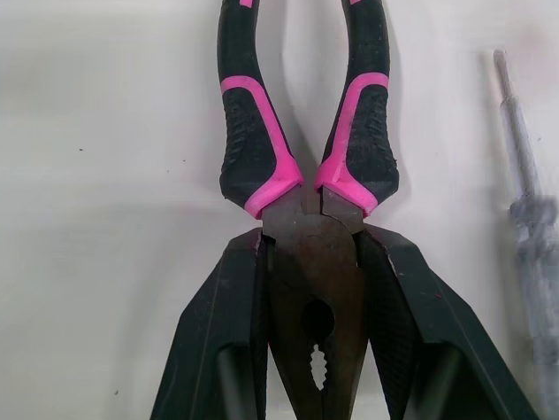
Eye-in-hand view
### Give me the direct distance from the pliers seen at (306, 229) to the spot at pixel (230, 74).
I'd say 5 centimetres.

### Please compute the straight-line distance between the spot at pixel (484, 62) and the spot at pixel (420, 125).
Roughly 4 centimetres.

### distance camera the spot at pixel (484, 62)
13 centimetres from the camera.

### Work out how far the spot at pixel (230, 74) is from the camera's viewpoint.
The camera is 10 centimetres from the spot at pixel (230, 74).

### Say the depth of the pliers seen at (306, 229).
9 centimetres from the camera.

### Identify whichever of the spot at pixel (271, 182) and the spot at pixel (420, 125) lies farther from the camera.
The spot at pixel (420, 125), it's more distant.

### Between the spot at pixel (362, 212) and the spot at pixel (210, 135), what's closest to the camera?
The spot at pixel (362, 212) sits closer.

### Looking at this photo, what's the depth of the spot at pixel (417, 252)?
7 centimetres.

